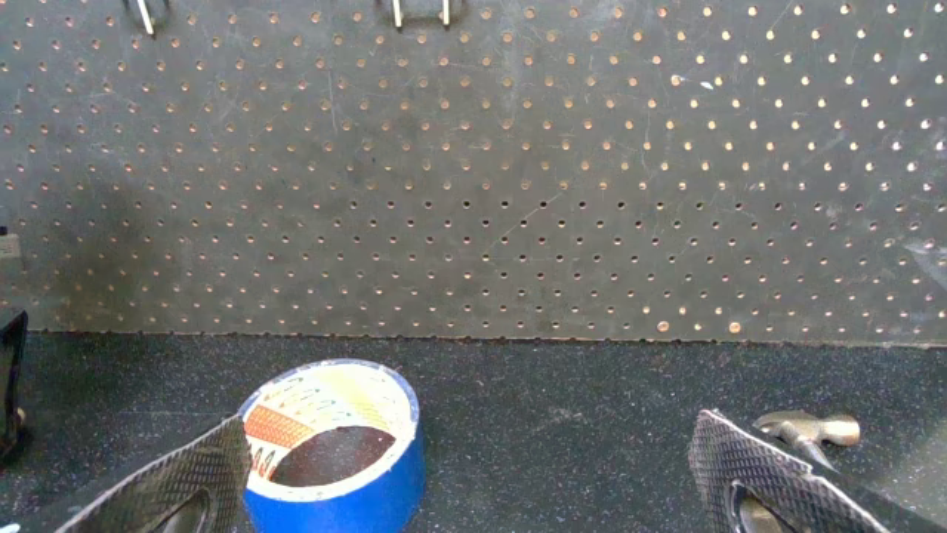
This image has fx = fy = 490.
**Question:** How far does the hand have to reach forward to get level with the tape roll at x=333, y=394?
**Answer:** roughly 13.7 cm

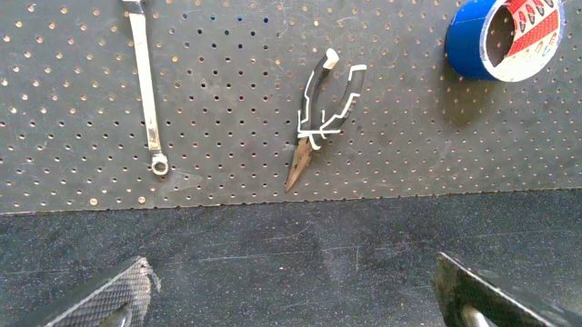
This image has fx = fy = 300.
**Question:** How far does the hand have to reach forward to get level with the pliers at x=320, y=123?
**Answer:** roughly 25.5 cm

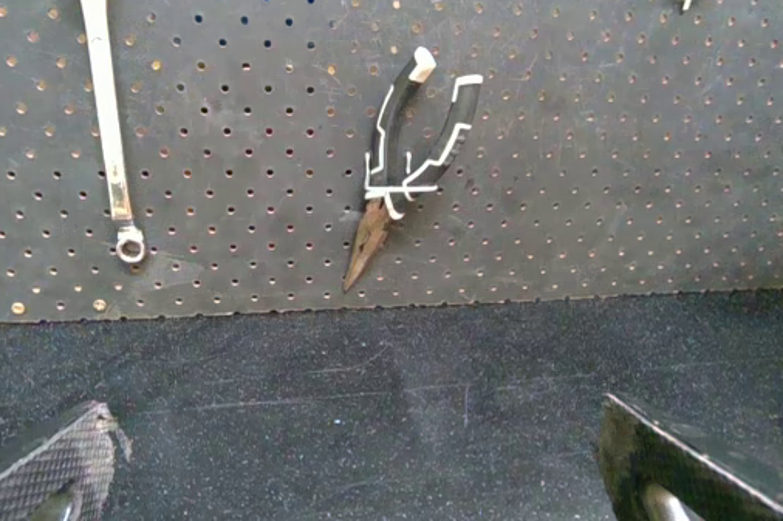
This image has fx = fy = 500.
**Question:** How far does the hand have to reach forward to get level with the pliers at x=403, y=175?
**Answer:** roughly 25.8 cm

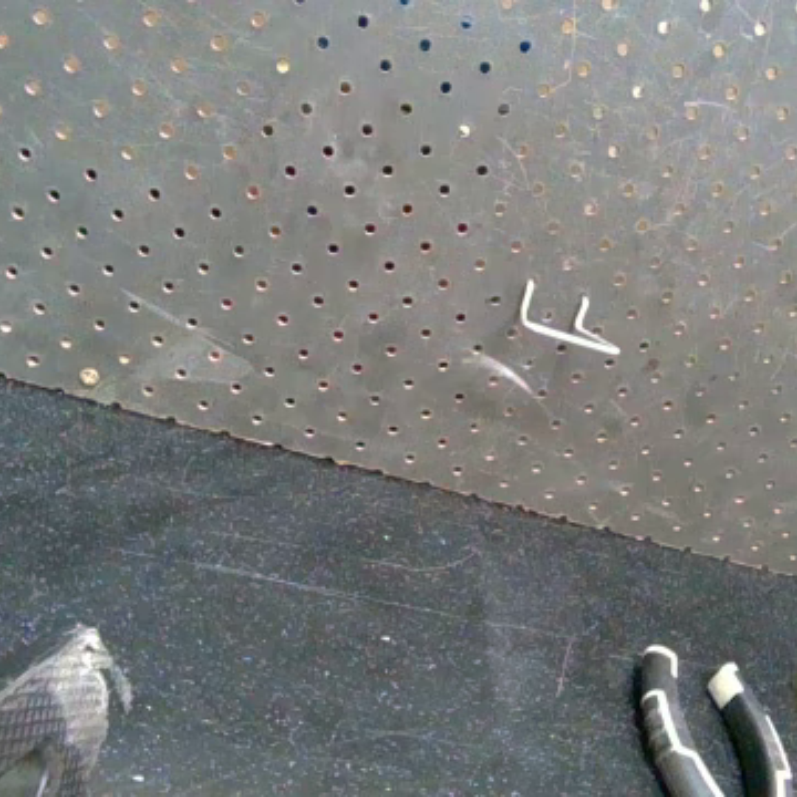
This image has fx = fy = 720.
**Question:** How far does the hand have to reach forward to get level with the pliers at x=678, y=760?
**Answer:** roughly 12.0 cm

